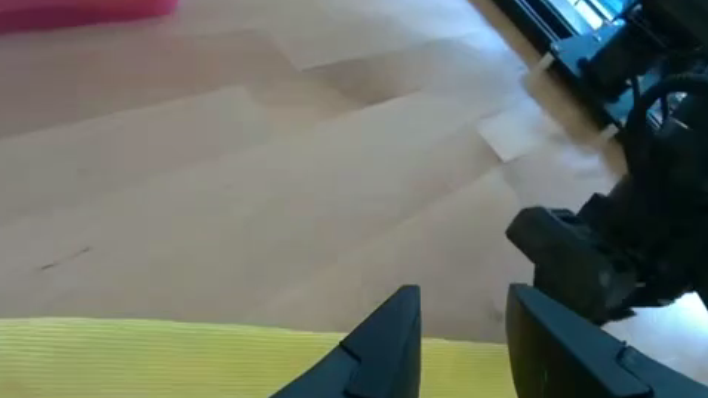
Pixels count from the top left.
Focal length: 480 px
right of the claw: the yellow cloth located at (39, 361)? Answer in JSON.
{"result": false}

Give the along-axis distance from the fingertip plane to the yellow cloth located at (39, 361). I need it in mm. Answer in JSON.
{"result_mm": 73}

